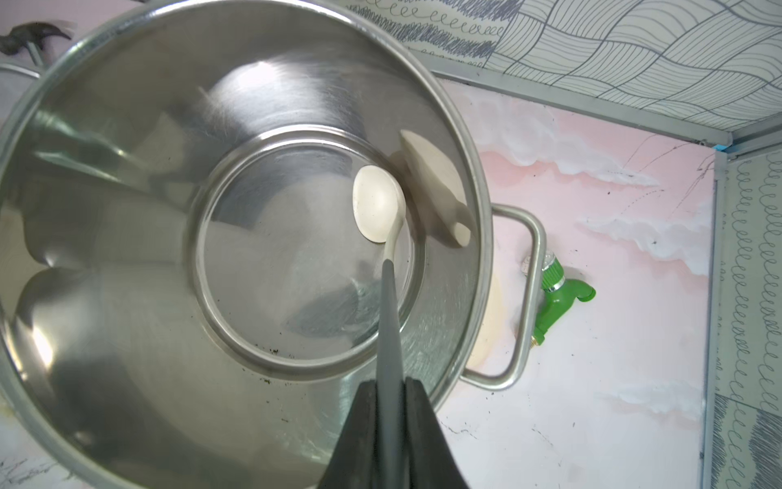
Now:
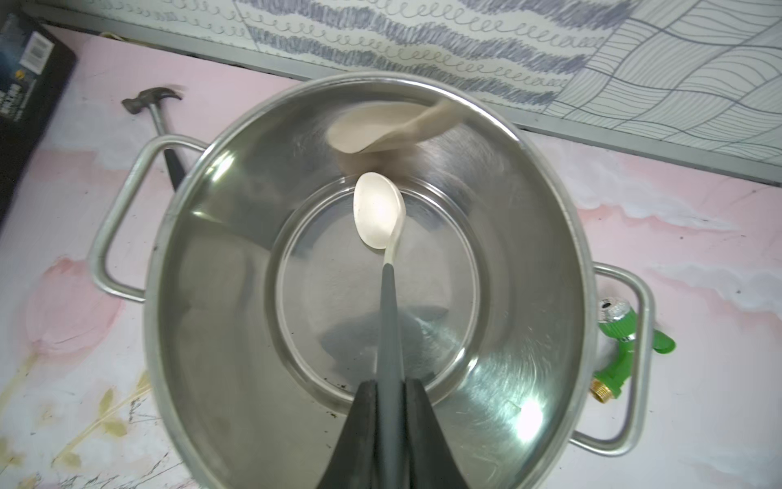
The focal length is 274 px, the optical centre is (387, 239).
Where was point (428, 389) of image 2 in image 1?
[362, 348]
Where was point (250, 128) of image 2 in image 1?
[105, 52]
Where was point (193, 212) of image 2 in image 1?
[42, 153]
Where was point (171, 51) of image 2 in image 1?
out of view
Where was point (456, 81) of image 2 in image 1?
[393, 28]
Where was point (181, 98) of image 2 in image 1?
[70, 37]
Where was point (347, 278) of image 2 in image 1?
[277, 241]
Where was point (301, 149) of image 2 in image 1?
[192, 89]
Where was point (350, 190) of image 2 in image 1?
[276, 146]
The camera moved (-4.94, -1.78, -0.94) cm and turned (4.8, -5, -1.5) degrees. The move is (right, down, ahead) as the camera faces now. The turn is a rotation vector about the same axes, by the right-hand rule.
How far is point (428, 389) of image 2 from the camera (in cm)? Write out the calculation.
In image 1: (362, 348)
Lens distortion: small, but non-square pixels can throw off triangulation
Depth by eye ≈ 30.1 cm
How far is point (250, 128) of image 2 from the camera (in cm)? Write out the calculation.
In image 1: (105, 52)
Lens distortion: small, but non-square pixels can throw off triangulation
Depth by eye ≈ 18.0 cm
